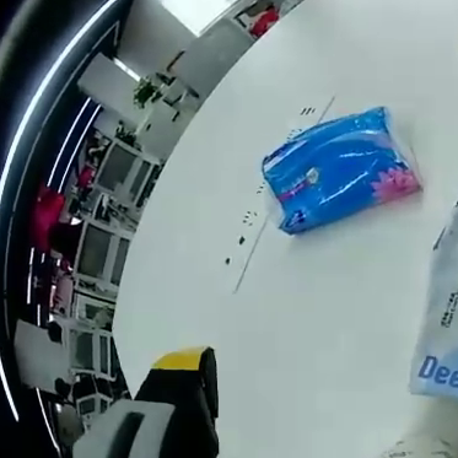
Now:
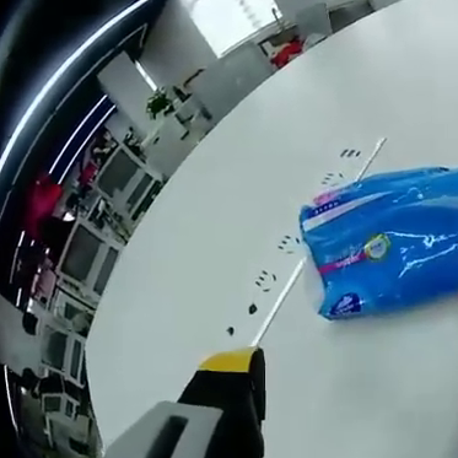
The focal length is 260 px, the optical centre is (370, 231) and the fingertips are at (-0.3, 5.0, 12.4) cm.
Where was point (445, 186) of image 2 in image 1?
[354, 124]
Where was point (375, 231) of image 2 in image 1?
[311, 164]
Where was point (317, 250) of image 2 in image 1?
[274, 184]
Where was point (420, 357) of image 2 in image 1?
[353, 253]
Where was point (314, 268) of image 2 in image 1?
[275, 197]
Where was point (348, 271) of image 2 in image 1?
[297, 196]
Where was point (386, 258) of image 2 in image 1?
[320, 183]
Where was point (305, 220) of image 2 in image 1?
[265, 165]
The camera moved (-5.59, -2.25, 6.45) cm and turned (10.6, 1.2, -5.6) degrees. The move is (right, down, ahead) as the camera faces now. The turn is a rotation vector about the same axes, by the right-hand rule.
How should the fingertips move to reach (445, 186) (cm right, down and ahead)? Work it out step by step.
Same point in image 1: (354, 124)
Lens distortion: small
Without the rotation = (354, 124) rotated by (-10.6, -1.2, 5.6) degrees = (357, 175)
Parallax in x = 357 − 445 = -88 px
Pixels from centre = 357 − 370 = -13 px
Depth = (focal length × move right − pixels from centre × move ahead) ÷ parallax = (260 × (-5.59) − (-13) × 6.45) ÷ (-88) = (-1453.4 − (-83.85)) ÷ (-88) = -1369.55 ÷ (-88) = 15.6 cm
Right of the camera ≈ 4.7 cm
Down from the camera ≈ -2.8 cm
Offset = (right, down, depth) − fingertips = (4.7, -2.8, 15.6) − (-0.3, 5.0, 12.4) = (5.0, -7.8, 3.2) cm
Would the fingertips close on that exact spot? no
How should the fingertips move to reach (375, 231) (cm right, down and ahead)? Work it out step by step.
Same point in image 1: (311, 164)
Lens distortion: small
Without the rotation = (311, 164) rotated by (-10.6, -1.2, 5.6) degrees = (312, 208)
Parallax in x = 312 − 375 = -63 px
Pixels from centre = 312 − 370 = -58 px
Depth = (focal length × move right − pixels from centre × move ahead) ÷ parallax = (260 × (-5.59) − (-58) × 6.45) ÷ (-63) = (-1453.4 − (-374.1)) ÷ (-63) = -1079.3 ÷ (-63) = 17.1 cm
Right of the camera = (x − centre x) × depth ÷ focal length = (375 − 370) × 17.1 ÷ 260 = 0.3 cm
Down from the camera = (y − centre y) × depth ÷ focal length = (231 − 231) × 17.1 ÷ 260 = 0.0 cm
Offset = (right, down, depth) − fingertips = (0.3, 0.0, 17.1) − (-0.3, 5.0, 12.4) = (0.6, -5.0, 4.7) cm
Would the fingertips close on that exact spot? no
